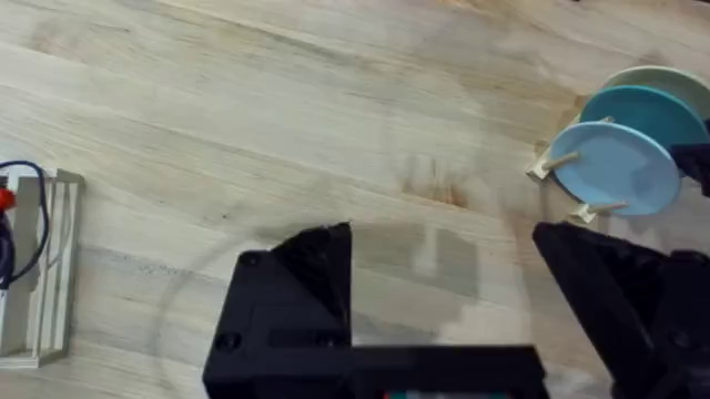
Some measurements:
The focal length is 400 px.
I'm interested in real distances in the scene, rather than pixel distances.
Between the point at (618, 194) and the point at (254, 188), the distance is 367 mm.
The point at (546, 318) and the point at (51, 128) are 567 mm apart.
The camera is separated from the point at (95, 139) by 432 mm.
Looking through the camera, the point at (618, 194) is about 394 mm away.
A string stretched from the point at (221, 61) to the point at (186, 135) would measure 92 mm.
